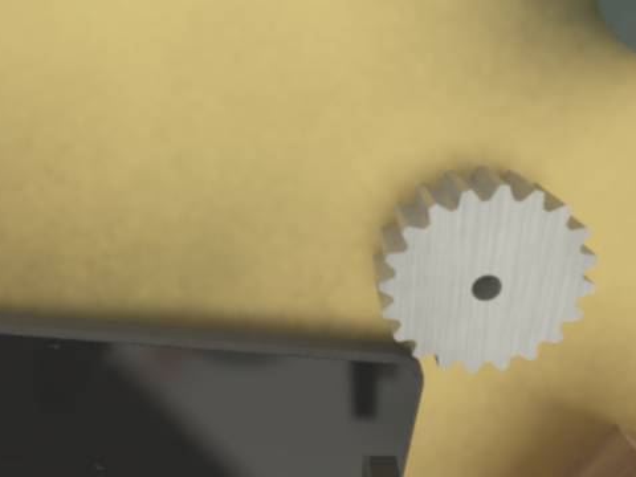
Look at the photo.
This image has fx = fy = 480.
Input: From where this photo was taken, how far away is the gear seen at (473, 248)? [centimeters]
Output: The depth is 10.7 centimeters.
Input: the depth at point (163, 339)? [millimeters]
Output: Its depth is about 128 millimeters.
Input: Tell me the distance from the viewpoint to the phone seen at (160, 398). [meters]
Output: Somewhere near 0.135 meters.
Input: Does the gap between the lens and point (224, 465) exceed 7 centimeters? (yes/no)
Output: Yes.
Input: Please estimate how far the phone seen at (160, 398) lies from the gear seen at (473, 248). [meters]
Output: Estimated: 0.095 meters.
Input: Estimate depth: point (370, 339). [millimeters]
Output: Maybe 136 millimeters.
